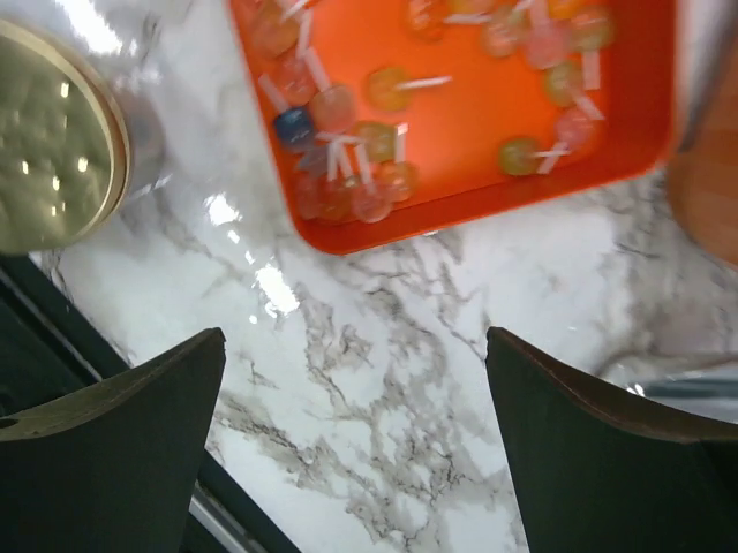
> Is the gold tin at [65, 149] right of the gripper or left of it?
(a) left
(b) right
a
> On which side, left or right, of the fingers is the orange tray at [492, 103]?
(a) right
(b) left
a
> How far forward is the gold tin, measured from the fingertips along where the gripper points?
(a) 6.2 centimetres
(b) 13.7 centimetres
a
